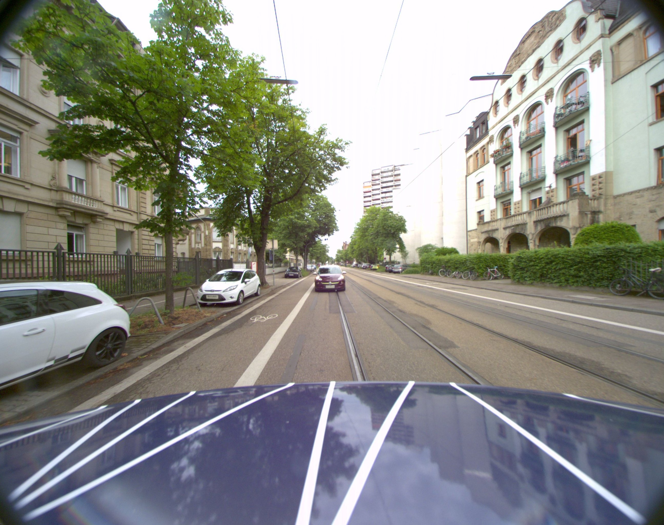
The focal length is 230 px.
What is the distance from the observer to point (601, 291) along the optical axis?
9760mm

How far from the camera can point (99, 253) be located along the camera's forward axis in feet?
48.2

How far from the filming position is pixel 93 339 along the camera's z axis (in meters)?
3.67

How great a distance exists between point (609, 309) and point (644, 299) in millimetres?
2565

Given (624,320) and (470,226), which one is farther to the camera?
(470,226)

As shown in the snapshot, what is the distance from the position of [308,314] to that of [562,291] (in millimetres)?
12582

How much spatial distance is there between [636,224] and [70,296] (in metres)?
23.5

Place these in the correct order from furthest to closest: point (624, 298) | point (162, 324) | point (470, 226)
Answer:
point (470, 226), point (624, 298), point (162, 324)

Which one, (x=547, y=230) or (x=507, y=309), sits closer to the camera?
(x=507, y=309)

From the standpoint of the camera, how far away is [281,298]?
11.9 m

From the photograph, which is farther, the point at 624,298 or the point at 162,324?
the point at 624,298

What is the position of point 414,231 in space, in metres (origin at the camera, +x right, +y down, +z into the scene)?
(19.74, -8.08, 56.69)

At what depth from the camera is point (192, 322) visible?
6.70m

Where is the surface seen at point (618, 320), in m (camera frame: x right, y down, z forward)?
(7.85, 1.52, 6.43)

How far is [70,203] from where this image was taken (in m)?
12.8

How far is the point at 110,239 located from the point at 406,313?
63.0 ft

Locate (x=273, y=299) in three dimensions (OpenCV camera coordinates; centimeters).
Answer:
(-293, 171, 1150)

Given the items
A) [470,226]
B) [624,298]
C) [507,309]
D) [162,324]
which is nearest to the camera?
[162,324]

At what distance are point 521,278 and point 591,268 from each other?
378 cm

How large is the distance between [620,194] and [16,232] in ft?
106

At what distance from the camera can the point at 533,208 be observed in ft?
65.6

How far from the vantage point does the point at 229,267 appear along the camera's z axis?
796 inches

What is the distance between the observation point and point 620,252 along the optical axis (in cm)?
915
